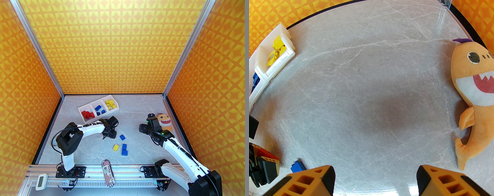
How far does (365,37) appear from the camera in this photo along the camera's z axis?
277 mm

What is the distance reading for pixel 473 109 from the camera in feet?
0.544

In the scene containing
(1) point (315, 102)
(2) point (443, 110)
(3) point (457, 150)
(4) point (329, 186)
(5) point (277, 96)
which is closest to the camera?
(4) point (329, 186)

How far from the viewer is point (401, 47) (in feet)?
0.845

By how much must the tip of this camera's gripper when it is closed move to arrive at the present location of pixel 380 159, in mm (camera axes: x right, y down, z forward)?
(11, 44, 115)

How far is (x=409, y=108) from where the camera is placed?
0.221 m

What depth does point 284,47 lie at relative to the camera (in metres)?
0.276

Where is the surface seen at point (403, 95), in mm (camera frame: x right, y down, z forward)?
(56, -17, 229)

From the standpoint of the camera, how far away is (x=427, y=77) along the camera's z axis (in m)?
0.233

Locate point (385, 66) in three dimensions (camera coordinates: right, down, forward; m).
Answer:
(0.025, -0.076, 0.249)

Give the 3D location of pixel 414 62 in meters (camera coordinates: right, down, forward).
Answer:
(0.086, -0.088, 0.244)

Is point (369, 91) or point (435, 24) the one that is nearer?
point (369, 91)

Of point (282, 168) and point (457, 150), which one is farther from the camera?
point (282, 168)

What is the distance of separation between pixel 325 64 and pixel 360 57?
0.082 meters

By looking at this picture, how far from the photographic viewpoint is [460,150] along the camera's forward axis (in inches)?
6.69

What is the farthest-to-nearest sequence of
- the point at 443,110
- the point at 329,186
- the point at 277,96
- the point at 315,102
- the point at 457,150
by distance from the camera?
1. the point at 277,96
2. the point at 315,102
3. the point at 443,110
4. the point at 457,150
5. the point at 329,186

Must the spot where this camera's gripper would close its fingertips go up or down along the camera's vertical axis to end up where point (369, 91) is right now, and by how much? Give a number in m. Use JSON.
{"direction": "up", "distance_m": 0.074}

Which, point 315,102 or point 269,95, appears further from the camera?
point 269,95

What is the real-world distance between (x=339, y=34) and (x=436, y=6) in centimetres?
35.1

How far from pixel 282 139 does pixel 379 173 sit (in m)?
0.232

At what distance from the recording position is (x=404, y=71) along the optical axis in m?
0.241

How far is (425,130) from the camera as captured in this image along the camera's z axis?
208mm

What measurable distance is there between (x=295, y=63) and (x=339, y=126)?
223 mm

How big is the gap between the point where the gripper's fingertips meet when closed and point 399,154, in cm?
12.6

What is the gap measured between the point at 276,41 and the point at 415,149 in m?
0.472

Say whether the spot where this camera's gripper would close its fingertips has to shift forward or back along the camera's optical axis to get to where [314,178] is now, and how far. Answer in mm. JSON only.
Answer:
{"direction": "back", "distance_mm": 25}

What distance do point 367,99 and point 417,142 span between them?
11.9cm
